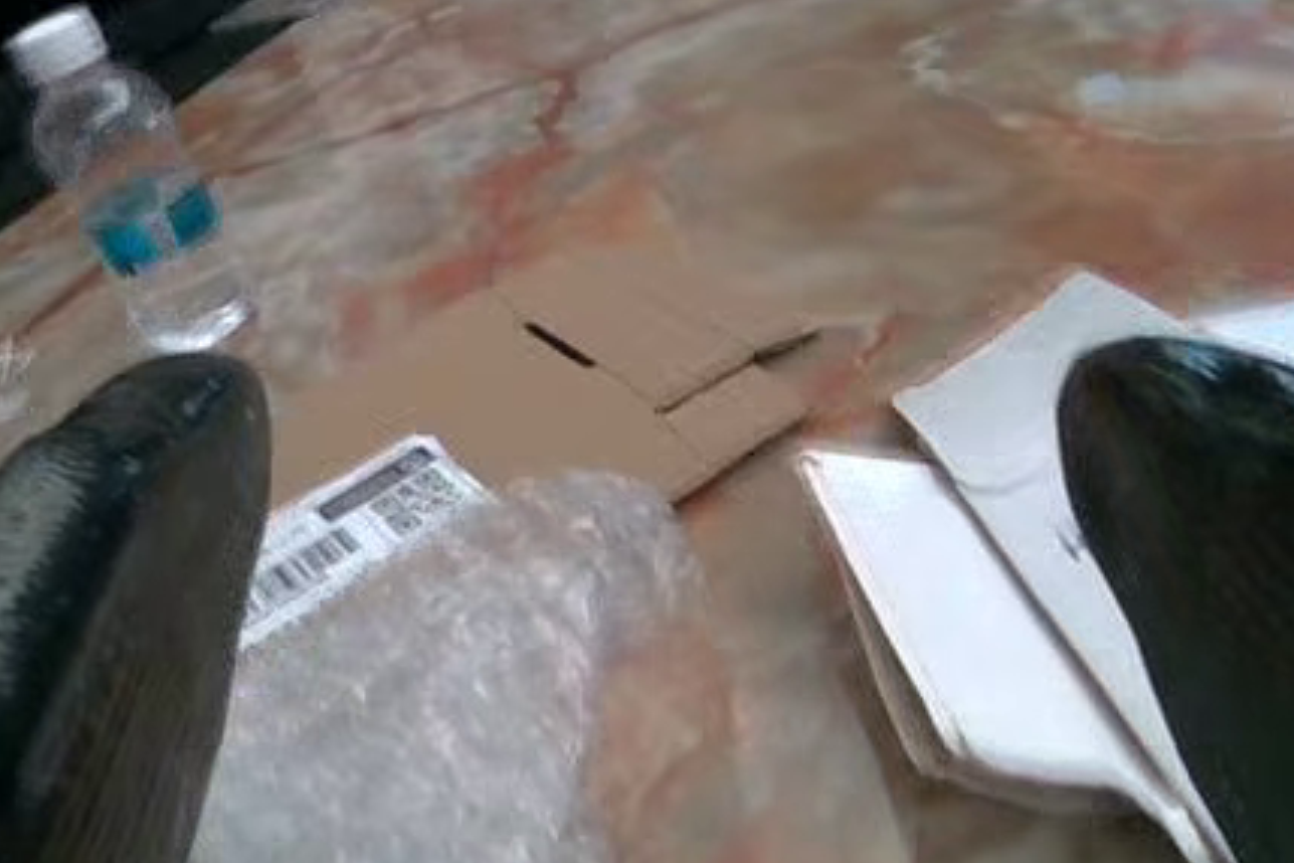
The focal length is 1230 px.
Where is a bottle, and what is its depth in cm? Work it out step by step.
Pixel: (107, 143)
Endpoints: (77, 207), (185, 153)
Apparent size = sqrt((185 - 77)^2 + (207 - 153)^2) = 121 px
Actual size: about 4.5 cm
Depth = focal length * actual size / apparent size = 1230 * 4.5 / 121 = 45.7 cm
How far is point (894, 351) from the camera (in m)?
0.35
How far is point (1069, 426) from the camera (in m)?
0.10
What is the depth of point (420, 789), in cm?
20.0
